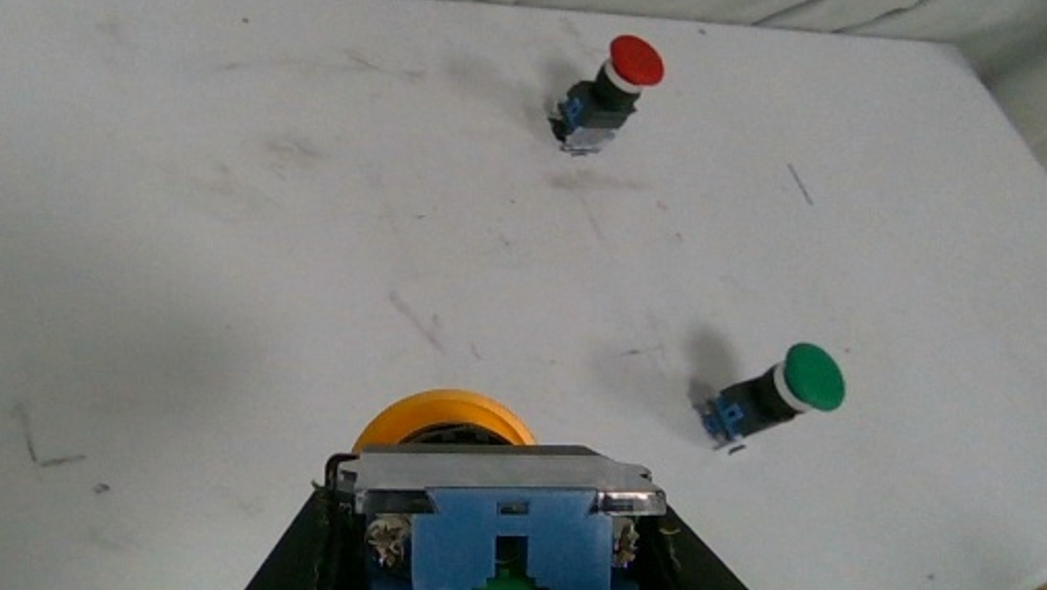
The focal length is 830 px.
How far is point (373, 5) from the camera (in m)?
0.54
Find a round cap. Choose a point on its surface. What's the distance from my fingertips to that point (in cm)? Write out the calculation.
Where the fingertips would meet: at (476, 490), depth ≈ 10.2 cm
Round cap: at (812, 373), depth ≈ 42.6 cm
Ahead = object depth - fingertip depth = 42.6 - 10.2 = 32.4 cm
Right of the fingertips ≈ 20.3 cm
Down from the fingertips ≈ 0.8 cm
Distance = √(ahead² + right² + down²) = √(32.4² + 20.3² + 0.8²) = 38.2 cm
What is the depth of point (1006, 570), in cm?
51.6
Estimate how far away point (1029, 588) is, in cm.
52.1
